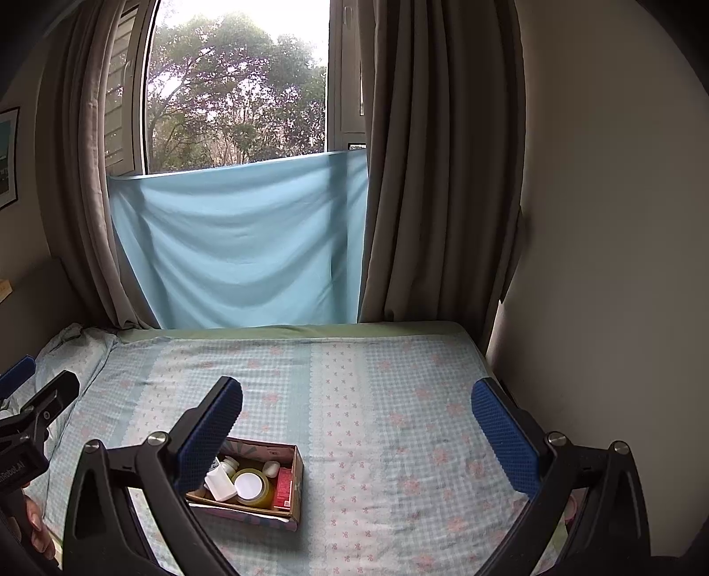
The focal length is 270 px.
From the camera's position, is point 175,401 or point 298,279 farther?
point 298,279

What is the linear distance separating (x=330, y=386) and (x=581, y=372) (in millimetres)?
752

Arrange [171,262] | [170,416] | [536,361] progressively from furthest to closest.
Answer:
[171,262] → [536,361] → [170,416]

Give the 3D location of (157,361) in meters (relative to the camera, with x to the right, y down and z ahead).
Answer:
(-0.736, 0.220, 0.805)

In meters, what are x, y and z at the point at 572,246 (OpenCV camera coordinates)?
(0.629, -0.161, 0.582)

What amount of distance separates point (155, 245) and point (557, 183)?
1590mm

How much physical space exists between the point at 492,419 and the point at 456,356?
2.725 ft

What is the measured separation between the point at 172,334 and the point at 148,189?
0.650 m

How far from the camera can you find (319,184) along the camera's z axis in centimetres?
97.2

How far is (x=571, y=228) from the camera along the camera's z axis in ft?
1.876

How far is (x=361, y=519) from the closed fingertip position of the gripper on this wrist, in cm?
54.0

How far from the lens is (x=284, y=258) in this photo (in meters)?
1.107

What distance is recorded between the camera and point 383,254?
0.925m

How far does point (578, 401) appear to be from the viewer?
1.784 feet

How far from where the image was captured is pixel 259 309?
3.971ft

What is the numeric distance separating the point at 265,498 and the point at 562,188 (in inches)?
44.19

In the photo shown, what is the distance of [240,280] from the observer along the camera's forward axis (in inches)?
44.42

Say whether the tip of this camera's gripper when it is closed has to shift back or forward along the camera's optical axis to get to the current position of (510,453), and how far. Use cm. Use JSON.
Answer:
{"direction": "back", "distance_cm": 5.5}

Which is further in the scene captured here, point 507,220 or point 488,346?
point 488,346

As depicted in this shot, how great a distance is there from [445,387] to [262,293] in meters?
0.853

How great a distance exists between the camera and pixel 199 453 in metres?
0.070

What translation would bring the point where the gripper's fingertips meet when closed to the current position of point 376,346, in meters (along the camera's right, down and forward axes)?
(0.077, 0.114, 0.788)

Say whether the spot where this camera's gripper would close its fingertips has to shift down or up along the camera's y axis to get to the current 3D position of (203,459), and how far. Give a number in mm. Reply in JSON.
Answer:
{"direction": "down", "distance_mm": 18}

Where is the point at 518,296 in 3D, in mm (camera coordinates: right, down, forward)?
(613, -22, 879)

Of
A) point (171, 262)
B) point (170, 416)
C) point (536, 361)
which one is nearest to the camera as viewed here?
point (170, 416)

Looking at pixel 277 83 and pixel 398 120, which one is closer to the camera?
pixel 398 120

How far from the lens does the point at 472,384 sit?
2.481 ft
